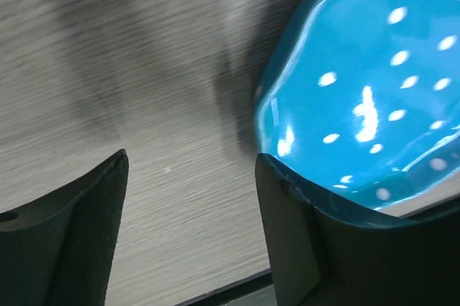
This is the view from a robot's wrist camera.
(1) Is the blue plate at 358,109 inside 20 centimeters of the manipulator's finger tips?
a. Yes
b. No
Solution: a.
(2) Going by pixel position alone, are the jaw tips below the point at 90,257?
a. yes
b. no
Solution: b.
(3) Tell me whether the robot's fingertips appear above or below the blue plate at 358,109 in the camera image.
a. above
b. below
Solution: b.
